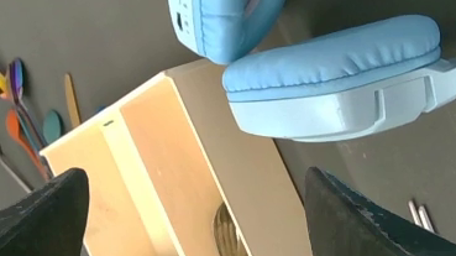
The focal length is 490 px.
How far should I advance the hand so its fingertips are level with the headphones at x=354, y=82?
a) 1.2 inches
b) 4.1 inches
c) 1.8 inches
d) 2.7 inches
d)
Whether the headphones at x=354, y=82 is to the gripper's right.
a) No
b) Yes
b)
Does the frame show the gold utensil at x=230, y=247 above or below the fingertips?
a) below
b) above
a)
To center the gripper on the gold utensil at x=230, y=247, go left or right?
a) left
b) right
b)
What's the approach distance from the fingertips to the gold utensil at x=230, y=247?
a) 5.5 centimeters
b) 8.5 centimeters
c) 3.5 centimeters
b)
